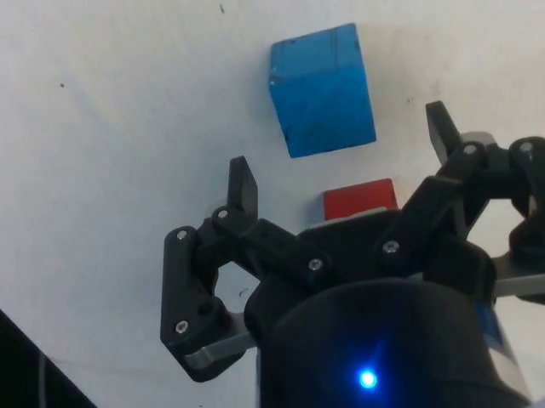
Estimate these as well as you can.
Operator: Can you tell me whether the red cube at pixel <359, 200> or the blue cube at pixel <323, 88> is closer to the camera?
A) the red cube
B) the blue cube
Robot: B) the blue cube
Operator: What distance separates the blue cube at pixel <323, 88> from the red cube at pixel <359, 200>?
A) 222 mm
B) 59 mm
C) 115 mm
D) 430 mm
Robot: C) 115 mm
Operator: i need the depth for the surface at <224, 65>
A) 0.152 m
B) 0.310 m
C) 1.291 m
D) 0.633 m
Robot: B) 0.310 m
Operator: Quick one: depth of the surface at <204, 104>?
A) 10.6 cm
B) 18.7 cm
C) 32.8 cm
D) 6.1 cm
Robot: C) 32.8 cm
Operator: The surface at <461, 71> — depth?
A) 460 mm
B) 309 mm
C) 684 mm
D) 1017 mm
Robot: B) 309 mm
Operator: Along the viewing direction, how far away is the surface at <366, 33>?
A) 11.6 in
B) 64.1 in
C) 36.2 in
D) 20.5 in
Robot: A) 11.6 in
